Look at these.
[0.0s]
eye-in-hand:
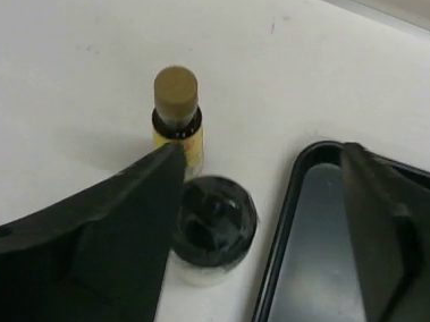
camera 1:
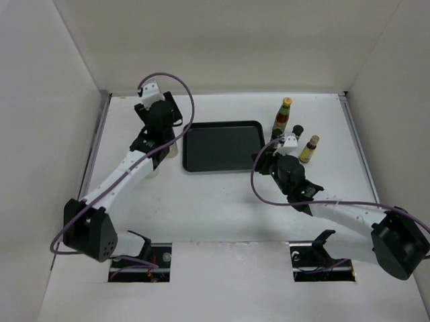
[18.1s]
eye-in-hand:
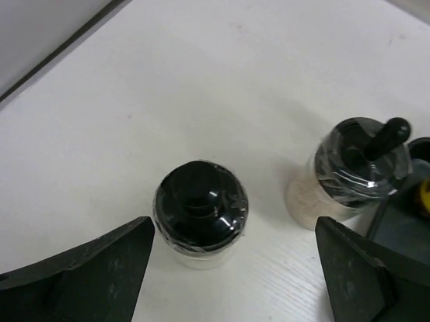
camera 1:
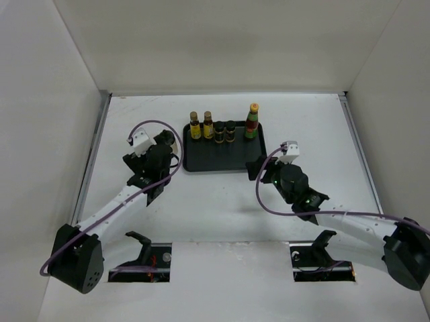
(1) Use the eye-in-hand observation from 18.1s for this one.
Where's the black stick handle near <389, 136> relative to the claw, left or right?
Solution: right
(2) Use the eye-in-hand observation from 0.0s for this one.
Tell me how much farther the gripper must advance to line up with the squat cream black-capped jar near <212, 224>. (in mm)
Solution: 40 millimetres
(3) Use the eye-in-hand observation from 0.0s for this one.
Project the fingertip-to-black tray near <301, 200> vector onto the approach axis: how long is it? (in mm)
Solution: 115 millimetres
